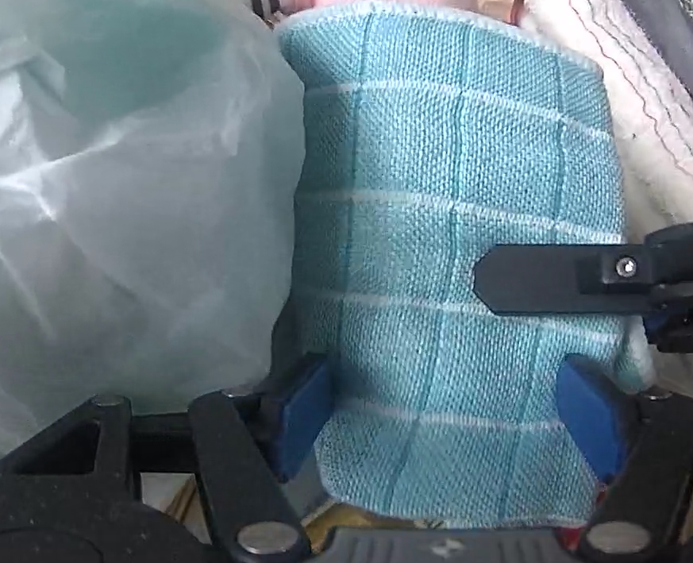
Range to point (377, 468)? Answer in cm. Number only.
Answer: 15.9
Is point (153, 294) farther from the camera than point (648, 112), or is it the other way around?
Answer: point (648, 112)
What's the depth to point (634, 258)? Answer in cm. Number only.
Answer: 13.2
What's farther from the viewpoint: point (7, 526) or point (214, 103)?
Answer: point (214, 103)
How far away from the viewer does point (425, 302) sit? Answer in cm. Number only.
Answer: 15.5
